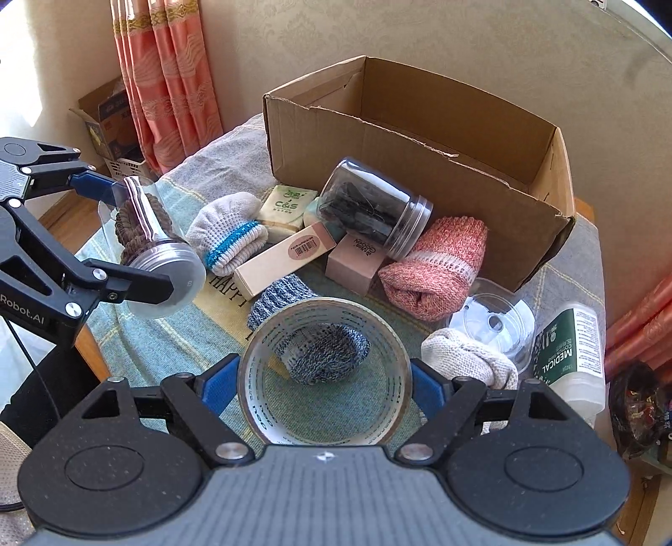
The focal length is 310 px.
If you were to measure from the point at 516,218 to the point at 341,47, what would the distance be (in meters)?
0.680

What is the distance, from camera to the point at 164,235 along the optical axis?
15.7cm

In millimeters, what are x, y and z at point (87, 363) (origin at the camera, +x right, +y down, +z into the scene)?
(-213, 67, 216)

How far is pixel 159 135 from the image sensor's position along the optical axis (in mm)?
924

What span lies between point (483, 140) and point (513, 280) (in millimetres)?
228

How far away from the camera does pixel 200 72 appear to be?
809 mm

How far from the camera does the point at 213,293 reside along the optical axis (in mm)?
259

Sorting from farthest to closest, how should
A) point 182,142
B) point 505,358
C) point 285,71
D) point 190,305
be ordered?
point 182,142 > point 285,71 > point 190,305 > point 505,358

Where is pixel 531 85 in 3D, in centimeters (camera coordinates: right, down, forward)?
(42.1, -41.2, 42.8)

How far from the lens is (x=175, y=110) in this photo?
2.789ft

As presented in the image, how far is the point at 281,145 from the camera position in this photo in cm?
29.3

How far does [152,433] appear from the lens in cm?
5.5

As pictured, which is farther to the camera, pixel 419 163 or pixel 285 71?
pixel 285 71

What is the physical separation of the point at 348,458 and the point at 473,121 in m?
0.434

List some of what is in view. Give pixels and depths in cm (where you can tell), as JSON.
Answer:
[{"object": "empty clear container", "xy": [496, 328]}, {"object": "pink knitted sock", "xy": [437, 265], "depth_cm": 19.8}, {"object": "pink box", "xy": [357, 265], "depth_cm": 24.1}, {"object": "blue-grey sock", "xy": [286, 294]}, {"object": "white bottle marked MEDICAL", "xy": [571, 357], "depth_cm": 16.2}]

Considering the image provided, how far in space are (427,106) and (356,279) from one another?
0.300 metres

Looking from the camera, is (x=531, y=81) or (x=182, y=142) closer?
(x=531, y=81)

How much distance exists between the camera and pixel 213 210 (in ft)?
0.843
